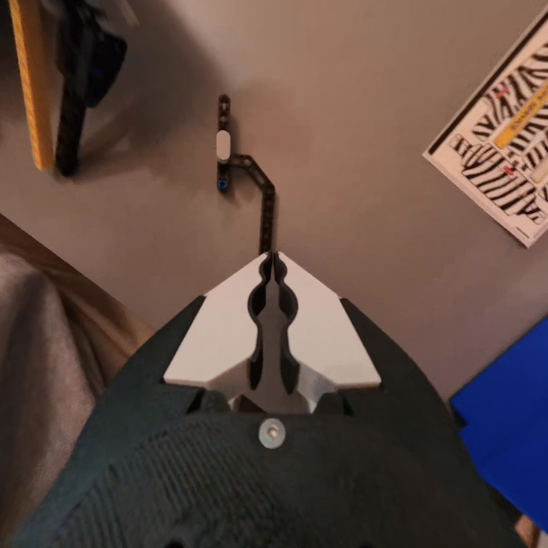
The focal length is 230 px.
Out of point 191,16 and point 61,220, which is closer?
point 191,16

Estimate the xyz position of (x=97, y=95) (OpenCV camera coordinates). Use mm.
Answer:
(-96, -97, 124)

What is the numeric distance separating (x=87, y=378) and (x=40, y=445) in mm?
52

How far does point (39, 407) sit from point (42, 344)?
0.158ft

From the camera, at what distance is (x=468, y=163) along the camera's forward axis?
15.9 cm

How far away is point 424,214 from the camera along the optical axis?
0.17 m

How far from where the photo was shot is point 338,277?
0.18 meters

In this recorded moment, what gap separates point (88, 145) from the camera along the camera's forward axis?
163mm

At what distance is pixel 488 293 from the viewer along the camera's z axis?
7.04 inches

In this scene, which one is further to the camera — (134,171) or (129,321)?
(129,321)

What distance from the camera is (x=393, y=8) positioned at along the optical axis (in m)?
0.14

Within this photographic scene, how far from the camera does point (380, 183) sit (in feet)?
0.54

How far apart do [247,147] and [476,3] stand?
0.531 ft

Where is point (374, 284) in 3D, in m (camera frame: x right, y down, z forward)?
(0.079, 0.008, 0.180)

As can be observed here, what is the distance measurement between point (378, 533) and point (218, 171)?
0.566 feet

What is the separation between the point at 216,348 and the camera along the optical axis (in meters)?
0.07

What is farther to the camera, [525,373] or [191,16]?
[525,373]

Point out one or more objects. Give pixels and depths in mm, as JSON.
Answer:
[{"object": "black bent beam", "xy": [266, 207], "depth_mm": 165}, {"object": "grey table", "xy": [355, 118], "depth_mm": 155}, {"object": "striped printed sheet", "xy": [509, 141], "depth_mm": 155}]
